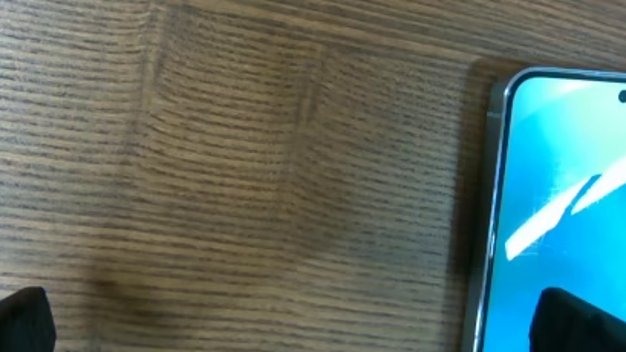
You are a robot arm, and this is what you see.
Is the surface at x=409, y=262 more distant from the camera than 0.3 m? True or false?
False.
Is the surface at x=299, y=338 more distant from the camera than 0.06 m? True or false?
True.
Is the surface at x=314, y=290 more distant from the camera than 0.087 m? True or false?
True.
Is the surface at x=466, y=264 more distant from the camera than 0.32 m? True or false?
False.
